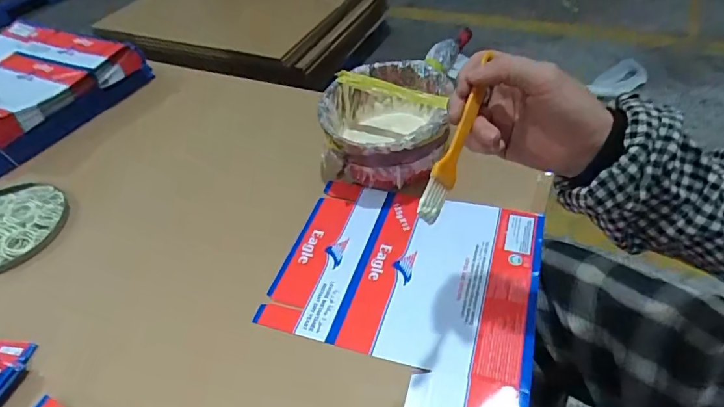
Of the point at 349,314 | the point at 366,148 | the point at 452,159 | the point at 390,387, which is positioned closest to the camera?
the point at 452,159

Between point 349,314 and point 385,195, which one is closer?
point 349,314

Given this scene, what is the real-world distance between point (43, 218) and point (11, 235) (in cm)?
4.4

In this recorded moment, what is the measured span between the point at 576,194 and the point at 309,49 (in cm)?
192.9

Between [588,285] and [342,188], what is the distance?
332 millimetres

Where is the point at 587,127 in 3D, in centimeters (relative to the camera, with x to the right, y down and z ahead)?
(15.6, -5.2, 31.7)

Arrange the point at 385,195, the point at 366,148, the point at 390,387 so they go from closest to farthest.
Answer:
the point at 390,387 < the point at 366,148 < the point at 385,195

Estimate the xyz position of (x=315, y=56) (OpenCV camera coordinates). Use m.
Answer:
(-0.221, -0.697, 2.179)

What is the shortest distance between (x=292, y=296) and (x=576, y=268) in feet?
1.124

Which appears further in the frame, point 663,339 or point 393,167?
point 393,167

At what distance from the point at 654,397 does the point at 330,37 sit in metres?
1.868

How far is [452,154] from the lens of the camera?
322 millimetres

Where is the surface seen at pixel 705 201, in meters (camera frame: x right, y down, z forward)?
(0.236, -0.001, 0.315)

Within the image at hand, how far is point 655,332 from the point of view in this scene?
0.489 meters

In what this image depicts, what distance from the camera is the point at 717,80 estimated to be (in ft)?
6.572

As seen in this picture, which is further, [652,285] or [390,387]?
[652,285]

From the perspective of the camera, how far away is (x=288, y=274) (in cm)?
55.0

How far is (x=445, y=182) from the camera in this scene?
0.326 metres

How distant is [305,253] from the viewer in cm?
57.4

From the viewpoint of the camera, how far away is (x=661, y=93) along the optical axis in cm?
199.2

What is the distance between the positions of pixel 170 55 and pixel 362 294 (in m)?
1.878

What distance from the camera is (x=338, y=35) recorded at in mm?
2085

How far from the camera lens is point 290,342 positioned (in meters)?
0.490
